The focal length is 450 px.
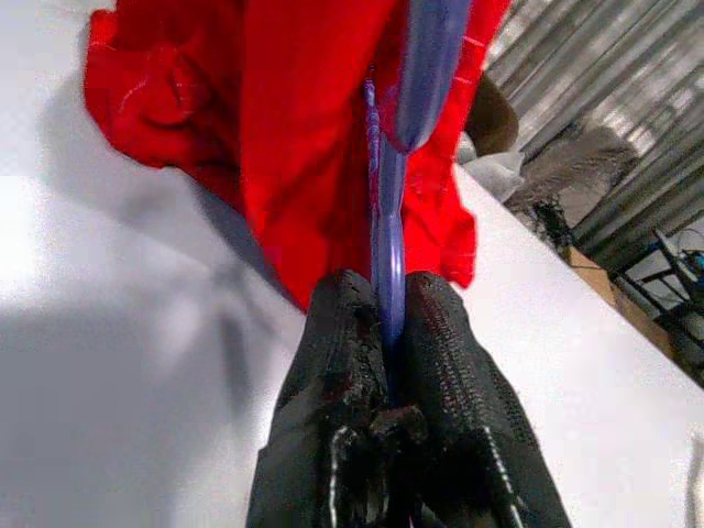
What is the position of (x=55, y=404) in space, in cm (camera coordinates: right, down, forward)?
(-8.9, 4.4, 13.4)

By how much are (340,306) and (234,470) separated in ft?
0.354

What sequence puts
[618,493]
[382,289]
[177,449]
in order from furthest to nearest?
[618,493] > [177,449] > [382,289]

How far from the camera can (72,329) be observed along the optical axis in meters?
0.152

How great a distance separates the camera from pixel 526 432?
6.0 centimetres

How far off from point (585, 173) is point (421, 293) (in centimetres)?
120.7

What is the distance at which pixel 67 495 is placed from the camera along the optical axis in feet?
0.399

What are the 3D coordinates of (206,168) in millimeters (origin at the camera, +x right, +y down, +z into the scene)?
(-80, -50, 247)

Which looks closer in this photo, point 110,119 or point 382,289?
point 382,289

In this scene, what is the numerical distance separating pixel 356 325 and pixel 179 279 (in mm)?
142

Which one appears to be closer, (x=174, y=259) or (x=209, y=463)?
(x=209, y=463)

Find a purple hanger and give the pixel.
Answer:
[387, 235]

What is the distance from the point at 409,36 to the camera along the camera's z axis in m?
0.054

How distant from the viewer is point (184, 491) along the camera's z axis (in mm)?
140

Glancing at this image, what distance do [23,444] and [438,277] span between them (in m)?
0.124

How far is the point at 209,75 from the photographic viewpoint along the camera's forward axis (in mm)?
231

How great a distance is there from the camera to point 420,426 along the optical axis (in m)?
0.059

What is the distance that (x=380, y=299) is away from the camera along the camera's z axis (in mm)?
80
